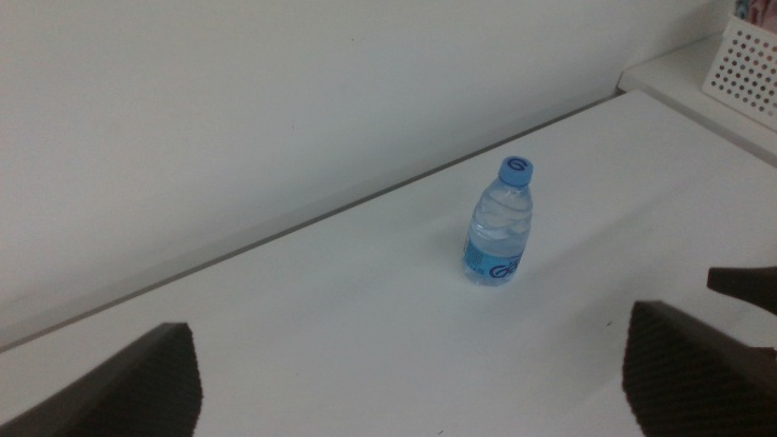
> Before I do anything, I need to know how wide the bottle is. Answer in mm. Digits only.
60
> Give the depth of the bottle relative to the camera. Answer in mm. Digits only.
576
